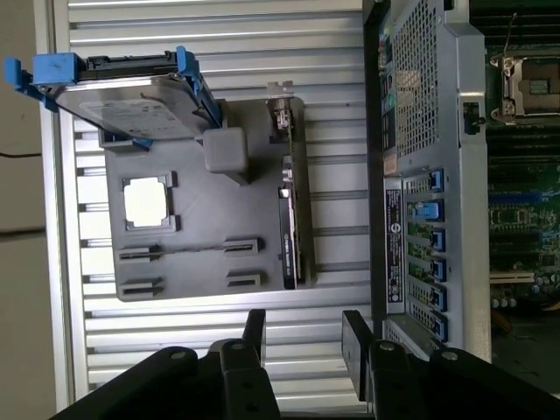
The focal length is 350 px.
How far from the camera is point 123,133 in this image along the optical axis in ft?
1.088

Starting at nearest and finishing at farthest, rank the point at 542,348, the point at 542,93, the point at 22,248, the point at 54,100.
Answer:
the point at 54,100, the point at 542,348, the point at 542,93, the point at 22,248

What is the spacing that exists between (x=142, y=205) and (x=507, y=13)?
42.7cm

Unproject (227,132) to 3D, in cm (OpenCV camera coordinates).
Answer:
(-3.6, -5.5, 23.3)

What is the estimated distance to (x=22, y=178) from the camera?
3.622 feet

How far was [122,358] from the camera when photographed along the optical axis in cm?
38.2

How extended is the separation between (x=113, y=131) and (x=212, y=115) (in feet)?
0.324

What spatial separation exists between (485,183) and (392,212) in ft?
0.502

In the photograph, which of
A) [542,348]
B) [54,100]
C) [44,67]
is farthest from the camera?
[542,348]

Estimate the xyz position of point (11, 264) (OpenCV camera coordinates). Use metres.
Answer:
(-0.903, 0.171, 1.148)

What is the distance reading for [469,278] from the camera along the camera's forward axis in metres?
0.209

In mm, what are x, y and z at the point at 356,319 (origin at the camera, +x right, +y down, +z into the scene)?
(32, 45, 147)

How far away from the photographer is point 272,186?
14.64 inches

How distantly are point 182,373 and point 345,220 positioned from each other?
0.989 ft

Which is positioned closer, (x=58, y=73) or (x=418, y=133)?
(x=58, y=73)

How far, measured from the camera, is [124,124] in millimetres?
304

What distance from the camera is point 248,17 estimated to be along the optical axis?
376 mm

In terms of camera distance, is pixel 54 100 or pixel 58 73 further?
pixel 54 100

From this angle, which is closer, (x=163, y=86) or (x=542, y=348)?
(x=163, y=86)

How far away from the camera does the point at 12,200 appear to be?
3.634 feet

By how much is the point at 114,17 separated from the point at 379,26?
0.937 ft

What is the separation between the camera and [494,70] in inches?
13.94

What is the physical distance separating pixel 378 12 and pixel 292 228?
0.747 feet
